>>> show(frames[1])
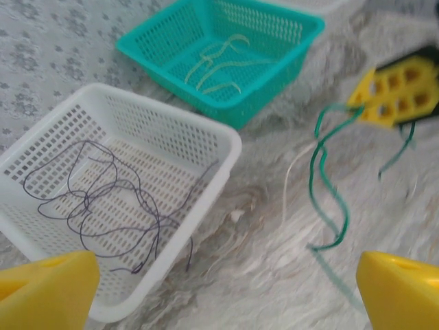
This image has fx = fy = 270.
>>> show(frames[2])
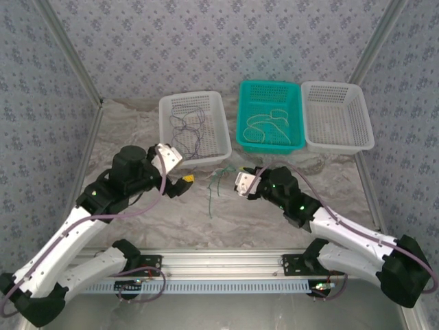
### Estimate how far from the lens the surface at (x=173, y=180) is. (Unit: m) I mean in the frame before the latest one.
Around 0.453 m.

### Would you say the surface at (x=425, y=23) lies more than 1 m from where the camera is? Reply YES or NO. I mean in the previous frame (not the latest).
NO.

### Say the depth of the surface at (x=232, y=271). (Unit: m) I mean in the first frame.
Around 0.360 m.

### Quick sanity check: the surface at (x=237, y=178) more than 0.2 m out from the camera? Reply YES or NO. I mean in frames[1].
YES.

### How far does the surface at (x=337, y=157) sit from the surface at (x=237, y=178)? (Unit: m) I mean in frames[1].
Around 0.161 m.

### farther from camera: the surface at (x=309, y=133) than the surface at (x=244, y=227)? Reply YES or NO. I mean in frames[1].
YES.

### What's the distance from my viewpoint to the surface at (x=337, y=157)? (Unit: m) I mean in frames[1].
Around 0.423 m.

